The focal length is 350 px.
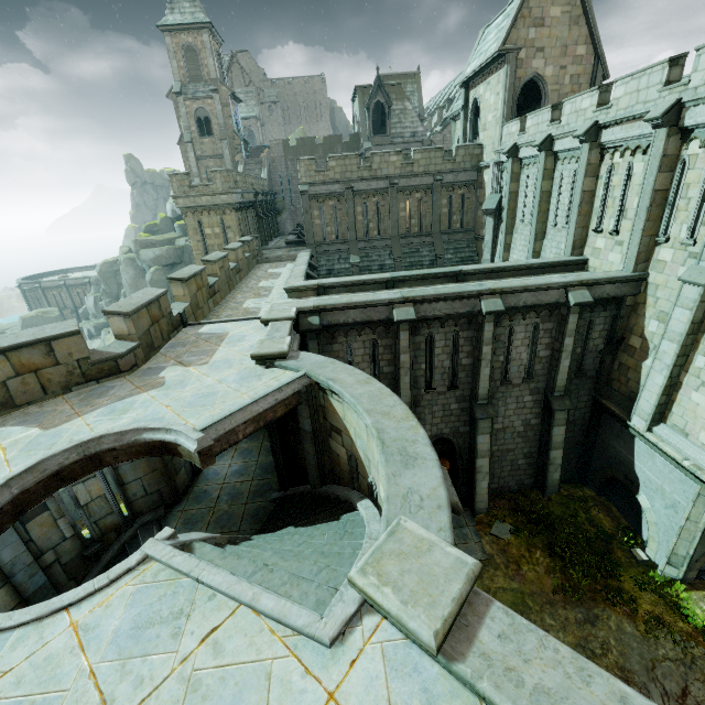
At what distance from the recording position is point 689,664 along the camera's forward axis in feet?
35.0

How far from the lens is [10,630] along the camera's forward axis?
358cm

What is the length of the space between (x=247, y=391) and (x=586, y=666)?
6.62 metres

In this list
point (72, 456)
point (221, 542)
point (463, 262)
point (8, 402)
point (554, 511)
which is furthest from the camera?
point (463, 262)

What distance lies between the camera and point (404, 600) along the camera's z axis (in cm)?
317

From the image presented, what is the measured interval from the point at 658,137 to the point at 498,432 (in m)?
11.9

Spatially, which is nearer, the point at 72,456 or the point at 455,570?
the point at 455,570

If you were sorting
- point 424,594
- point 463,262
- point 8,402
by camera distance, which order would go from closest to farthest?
point 424,594
point 8,402
point 463,262

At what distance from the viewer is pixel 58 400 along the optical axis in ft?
26.2

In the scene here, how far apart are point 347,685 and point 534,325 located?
13.8 meters

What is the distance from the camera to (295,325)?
507 inches

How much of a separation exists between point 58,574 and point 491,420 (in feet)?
48.0

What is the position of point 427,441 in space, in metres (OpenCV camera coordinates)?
(1.18, 1.39, 5.52)

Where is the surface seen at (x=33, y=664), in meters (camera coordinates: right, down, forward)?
(-2.97, 2.91, 3.29)

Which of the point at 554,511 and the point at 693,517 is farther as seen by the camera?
the point at 554,511

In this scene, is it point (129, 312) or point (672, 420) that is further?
point (672, 420)

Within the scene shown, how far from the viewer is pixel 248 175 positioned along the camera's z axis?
96.3 feet

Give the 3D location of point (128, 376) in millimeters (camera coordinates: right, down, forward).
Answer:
(-5649, 597, 8883)

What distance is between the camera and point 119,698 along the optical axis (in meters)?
3.01

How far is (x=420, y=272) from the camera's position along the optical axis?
15.8 metres

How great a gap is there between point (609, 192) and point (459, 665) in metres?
17.6

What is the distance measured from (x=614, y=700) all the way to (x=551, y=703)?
47 cm

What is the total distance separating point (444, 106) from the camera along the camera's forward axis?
6091cm
